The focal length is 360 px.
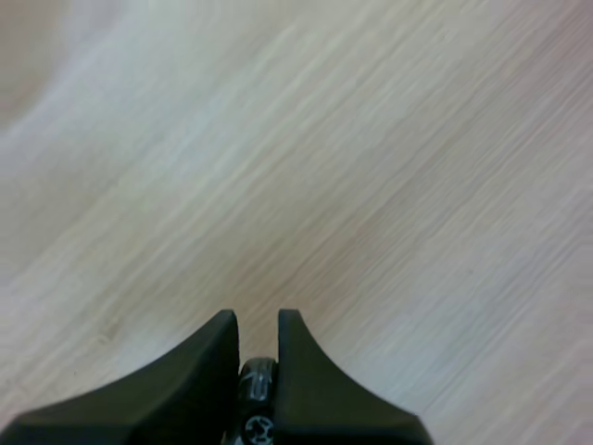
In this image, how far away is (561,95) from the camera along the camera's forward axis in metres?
0.16

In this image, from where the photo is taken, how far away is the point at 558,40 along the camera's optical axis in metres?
0.16

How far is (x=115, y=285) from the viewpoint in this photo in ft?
0.48

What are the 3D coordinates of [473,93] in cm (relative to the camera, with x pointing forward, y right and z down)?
(15.9, 7.8, -5.9)

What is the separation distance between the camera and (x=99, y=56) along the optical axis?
0.15m

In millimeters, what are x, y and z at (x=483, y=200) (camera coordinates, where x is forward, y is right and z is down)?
(157, 81, -11)

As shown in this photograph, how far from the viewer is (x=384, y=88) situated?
0.16 metres

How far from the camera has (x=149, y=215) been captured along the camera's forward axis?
147 millimetres

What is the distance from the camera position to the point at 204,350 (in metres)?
0.08

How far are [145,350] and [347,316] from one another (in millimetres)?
84

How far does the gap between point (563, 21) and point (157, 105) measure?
0.611 ft

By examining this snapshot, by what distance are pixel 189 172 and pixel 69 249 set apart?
5.7 centimetres

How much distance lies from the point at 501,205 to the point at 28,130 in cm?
20.3

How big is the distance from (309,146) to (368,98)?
1.32 inches

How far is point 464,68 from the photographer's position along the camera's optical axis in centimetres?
15.9

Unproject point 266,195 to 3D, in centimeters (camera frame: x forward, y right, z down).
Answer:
(15.1, -1.4, -1.3)

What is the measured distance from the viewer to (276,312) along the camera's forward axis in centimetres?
14.9
